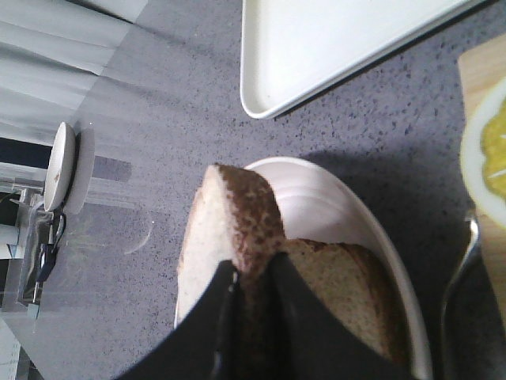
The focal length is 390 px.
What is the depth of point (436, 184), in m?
0.165
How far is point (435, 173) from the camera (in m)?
0.166
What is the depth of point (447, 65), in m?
0.172
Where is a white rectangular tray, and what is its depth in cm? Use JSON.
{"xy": [303, 45], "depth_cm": 25.8}
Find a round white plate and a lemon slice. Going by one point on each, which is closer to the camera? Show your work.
Round white plate: pixel (64, 164), depth ≈ 84.8 cm
Lemon slice: pixel (484, 138), depth ≈ 13.4 cm
Compare the depths: 13.4 < 84.8
Closer to the camera: lemon slice
